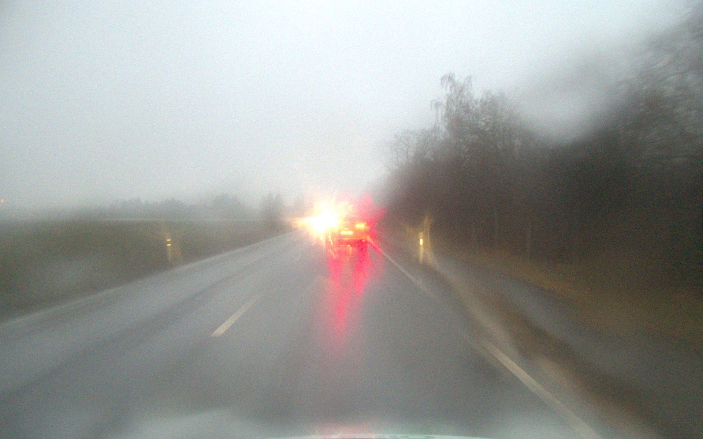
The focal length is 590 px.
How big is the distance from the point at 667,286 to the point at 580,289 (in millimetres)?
2195

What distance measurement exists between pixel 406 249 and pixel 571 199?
574 cm

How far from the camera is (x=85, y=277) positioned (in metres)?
16.9

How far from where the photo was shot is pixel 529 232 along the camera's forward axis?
2419 cm

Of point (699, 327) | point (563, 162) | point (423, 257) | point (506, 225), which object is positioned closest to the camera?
point (699, 327)

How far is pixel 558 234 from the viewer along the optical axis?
22.6 m

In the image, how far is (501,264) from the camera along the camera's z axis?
21.8 metres

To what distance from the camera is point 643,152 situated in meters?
13.4

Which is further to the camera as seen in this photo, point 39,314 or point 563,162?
point 563,162

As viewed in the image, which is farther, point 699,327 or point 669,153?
point 669,153

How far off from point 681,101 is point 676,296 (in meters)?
4.20

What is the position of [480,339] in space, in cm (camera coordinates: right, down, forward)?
(163, 155, 779)

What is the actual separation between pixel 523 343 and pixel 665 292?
7798 mm

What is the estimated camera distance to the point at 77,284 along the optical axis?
1395cm

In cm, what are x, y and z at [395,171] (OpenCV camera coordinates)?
(394, -431, 6006)

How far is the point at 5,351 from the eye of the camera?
282 inches

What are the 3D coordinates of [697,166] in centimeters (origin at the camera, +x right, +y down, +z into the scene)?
(756, -104, 1312)

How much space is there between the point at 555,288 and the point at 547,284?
0.29 meters

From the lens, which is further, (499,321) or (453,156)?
(453,156)

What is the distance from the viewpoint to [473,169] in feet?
99.6

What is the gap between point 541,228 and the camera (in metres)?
23.5

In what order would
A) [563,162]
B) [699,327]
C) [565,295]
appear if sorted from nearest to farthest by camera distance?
[699,327] < [565,295] < [563,162]

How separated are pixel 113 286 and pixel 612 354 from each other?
11955 millimetres
